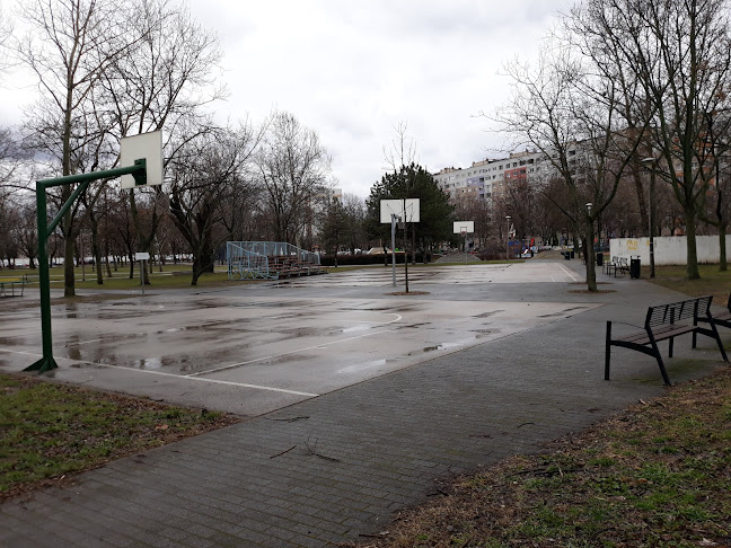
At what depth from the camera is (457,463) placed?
4660mm

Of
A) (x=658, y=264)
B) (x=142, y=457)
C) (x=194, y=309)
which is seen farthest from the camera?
(x=658, y=264)

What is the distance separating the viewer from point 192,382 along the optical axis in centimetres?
845

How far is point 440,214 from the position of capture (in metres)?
65.7

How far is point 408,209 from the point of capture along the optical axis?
1383 inches

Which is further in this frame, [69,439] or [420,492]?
[69,439]

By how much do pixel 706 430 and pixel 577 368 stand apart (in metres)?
3.35

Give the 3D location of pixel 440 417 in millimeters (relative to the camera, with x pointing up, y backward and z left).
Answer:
(-1518, -6055, -792)

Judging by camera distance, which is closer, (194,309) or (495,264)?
(194,309)

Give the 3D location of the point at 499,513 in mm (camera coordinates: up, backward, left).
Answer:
(-1533, -3668, -855)

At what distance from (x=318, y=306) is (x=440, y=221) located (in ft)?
153

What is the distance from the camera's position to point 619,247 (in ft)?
141

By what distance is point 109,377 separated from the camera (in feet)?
29.7

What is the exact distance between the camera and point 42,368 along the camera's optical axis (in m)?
9.73

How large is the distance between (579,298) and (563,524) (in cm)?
1796

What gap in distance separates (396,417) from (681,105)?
25720 millimetres

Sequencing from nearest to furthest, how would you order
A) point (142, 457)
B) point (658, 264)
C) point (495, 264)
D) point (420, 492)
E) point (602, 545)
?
point (602, 545)
point (420, 492)
point (142, 457)
point (658, 264)
point (495, 264)

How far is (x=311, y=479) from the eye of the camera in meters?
4.45

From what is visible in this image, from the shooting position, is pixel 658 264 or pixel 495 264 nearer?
pixel 658 264

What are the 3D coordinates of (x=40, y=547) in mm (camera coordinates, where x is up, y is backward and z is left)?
(-1672, -3506, 1989)

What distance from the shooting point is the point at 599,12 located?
74.3 feet

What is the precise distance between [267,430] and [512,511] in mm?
2920

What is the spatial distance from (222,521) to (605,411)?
13.6 feet
